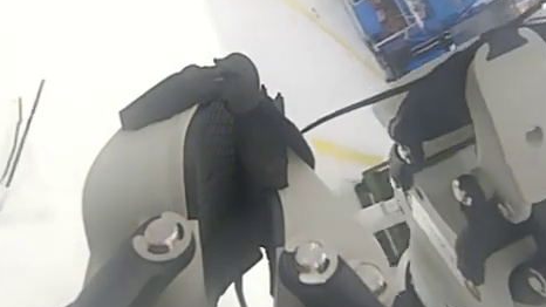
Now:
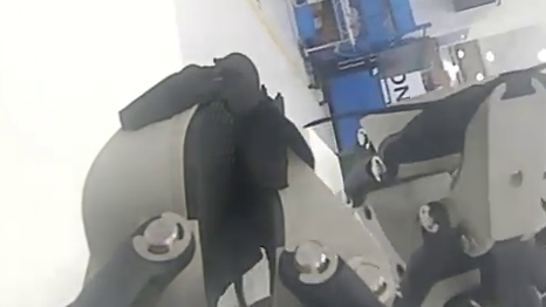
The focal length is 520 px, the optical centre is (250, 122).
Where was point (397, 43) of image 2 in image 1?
[469, 13]
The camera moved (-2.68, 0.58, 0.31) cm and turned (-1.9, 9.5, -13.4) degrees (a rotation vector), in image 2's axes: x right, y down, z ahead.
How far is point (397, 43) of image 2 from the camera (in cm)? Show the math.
Same point in image 1: (469, 13)
Lens distortion: small
With the camera's turn undone = (469, 13) rotated by (1.9, -9.5, 13.4) degrees = (395, 43)
Disparity in x = 395 - 397 = -2 px, too small to triangulate
Depth ≈ 579.4 cm
